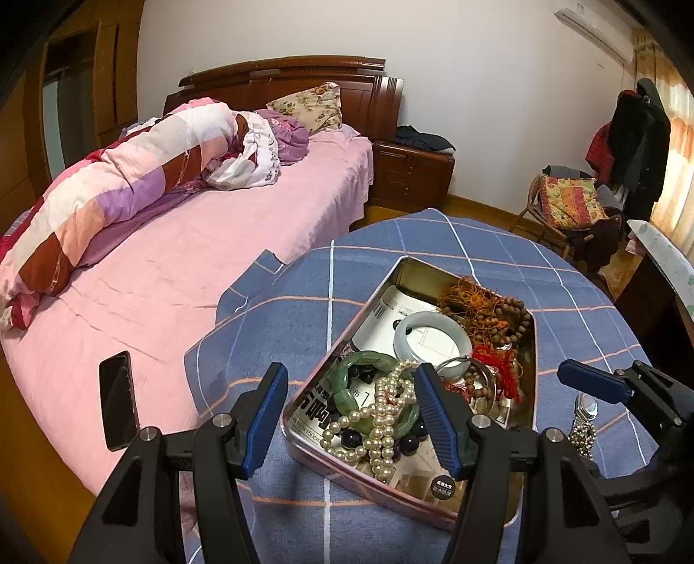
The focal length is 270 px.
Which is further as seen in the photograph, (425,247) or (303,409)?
(425,247)

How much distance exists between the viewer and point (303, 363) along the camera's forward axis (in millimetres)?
204

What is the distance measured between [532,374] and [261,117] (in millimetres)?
1271

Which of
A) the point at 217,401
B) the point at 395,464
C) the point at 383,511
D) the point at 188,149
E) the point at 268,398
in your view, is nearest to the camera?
the point at 268,398

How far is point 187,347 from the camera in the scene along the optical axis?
1.174ft

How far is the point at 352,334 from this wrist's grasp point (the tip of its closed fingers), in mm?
71

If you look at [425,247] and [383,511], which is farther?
[425,247]

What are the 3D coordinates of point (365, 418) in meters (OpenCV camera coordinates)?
(0.009, 0.068, 0.142)

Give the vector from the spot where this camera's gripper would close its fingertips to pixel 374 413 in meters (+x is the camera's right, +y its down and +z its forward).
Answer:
(0.015, 0.030, 0.012)

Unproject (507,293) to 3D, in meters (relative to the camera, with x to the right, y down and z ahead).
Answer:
(0.203, -0.008, 0.301)

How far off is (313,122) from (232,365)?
158.2cm

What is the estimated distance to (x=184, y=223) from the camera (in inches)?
24.36

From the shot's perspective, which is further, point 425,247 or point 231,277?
point 231,277

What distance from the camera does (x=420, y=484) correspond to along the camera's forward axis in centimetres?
14.1

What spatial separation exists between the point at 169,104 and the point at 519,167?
308.2 centimetres

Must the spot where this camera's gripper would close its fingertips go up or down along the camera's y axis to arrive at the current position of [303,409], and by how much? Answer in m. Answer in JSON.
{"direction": "down", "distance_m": 0.037}

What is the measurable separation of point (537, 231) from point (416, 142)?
1.077m

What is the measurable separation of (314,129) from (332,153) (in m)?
0.327

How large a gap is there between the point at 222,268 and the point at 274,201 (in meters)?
0.334

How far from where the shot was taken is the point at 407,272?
0.264m

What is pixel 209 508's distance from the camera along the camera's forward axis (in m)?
0.040

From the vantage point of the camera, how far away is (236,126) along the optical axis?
2.648 ft

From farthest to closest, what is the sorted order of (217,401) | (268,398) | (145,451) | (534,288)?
(534,288) > (217,401) > (268,398) > (145,451)

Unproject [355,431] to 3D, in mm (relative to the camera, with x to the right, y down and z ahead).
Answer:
(4, 83, 154)

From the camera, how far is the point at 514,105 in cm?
131.8

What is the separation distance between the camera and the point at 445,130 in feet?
5.327

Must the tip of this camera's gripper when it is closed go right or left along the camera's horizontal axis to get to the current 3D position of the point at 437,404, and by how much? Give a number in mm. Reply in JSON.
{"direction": "right", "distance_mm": 32}
